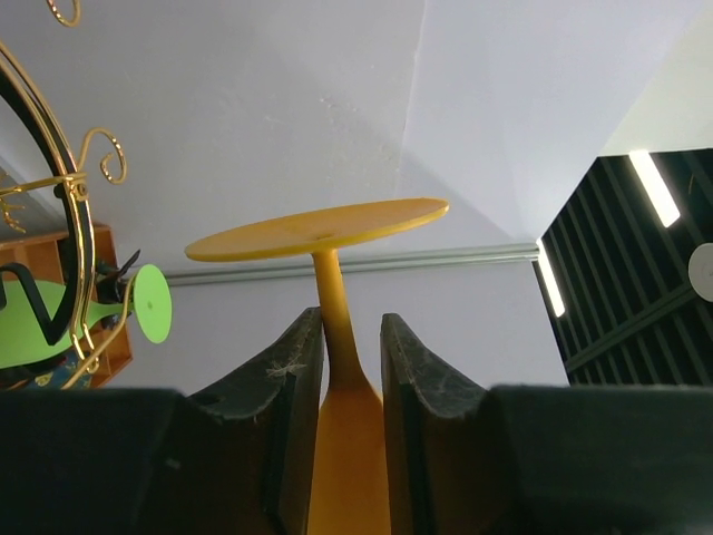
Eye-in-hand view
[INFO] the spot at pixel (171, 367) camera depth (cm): 87.8
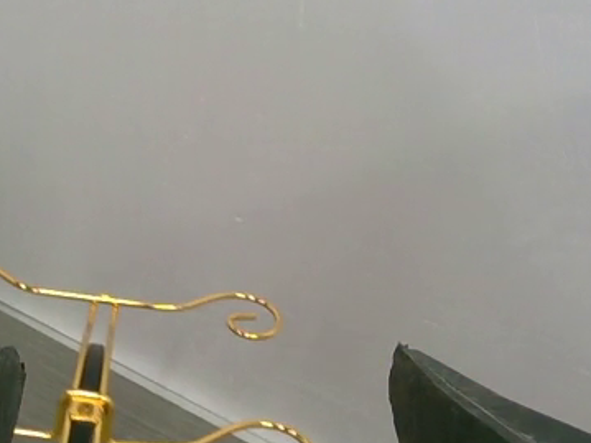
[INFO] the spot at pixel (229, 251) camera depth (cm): 62.5
